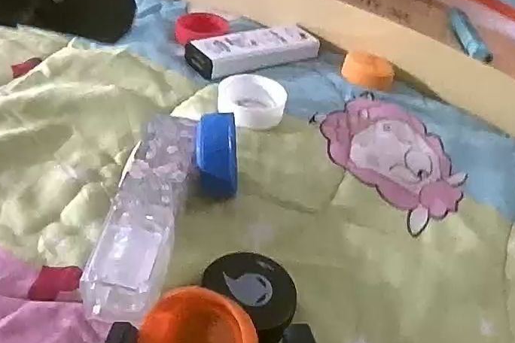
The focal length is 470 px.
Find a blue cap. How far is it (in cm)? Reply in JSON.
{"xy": [217, 153], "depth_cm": 15.4}
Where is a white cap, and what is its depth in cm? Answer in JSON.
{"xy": [251, 101], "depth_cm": 21.6}
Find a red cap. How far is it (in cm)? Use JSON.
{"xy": [201, 28], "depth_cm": 25.4}
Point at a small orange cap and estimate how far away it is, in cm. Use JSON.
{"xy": [367, 69], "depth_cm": 23.7}
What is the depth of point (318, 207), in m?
0.175
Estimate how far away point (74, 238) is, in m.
0.150
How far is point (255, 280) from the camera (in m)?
0.136
